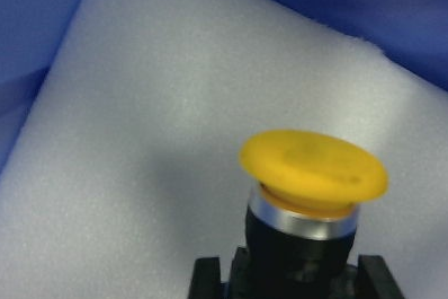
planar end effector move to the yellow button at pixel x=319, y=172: 6 millimeters right, 41 millimeters up.
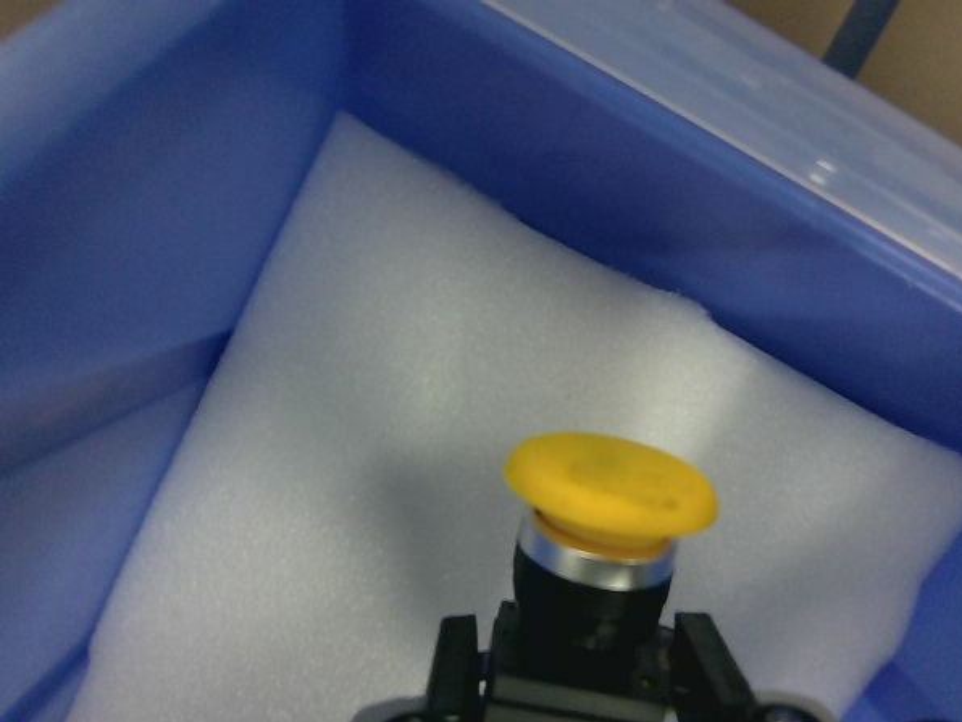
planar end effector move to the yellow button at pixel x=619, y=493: 7 millimeters right, 39 millimeters up.
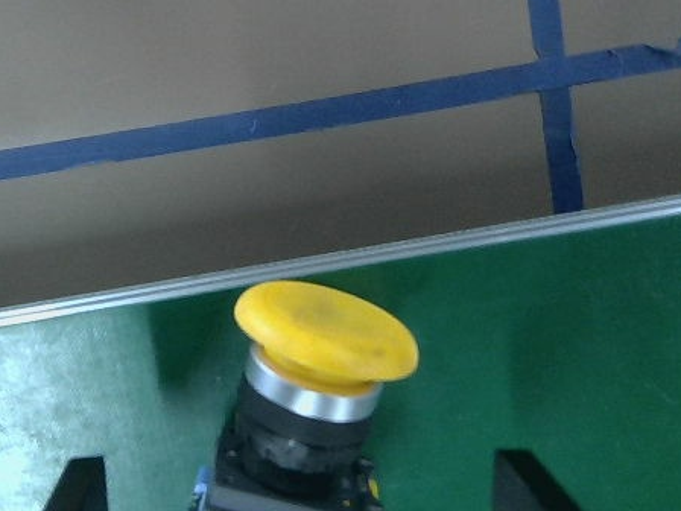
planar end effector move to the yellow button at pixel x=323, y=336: 5 millimeters right, 33 millimeters up.
